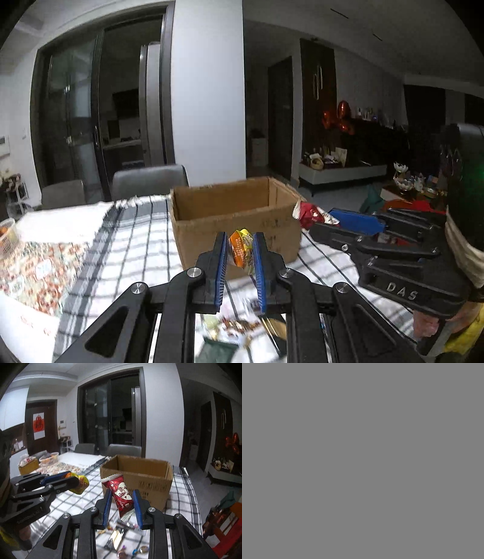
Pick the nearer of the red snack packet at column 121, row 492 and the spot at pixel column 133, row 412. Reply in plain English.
Out of the red snack packet at column 121, row 492 and the spot at pixel column 133, row 412, closest to the camera is the red snack packet at column 121, row 492.
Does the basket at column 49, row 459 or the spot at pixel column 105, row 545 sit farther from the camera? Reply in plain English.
Of the basket at column 49, row 459 and the spot at pixel column 105, row 545, the one with the larger depth is the basket at column 49, row 459.
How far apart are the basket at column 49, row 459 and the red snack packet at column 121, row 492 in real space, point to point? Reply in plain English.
Taking depth into account, the basket at column 49, row 459 and the red snack packet at column 121, row 492 are 987 mm apart.
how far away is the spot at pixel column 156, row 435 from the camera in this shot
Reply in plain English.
In camera coordinates, the spot at pixel column 156, row 435 has a depth of 1316 mm.
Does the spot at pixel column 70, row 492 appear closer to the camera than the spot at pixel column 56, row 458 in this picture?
Yes
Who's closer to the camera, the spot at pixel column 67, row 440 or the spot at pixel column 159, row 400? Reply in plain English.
For the spot at pixel column 67, row 440 versus the spot at pixel column 159, row 400, closer to the camera is the spot at pixel column 159, row 400.
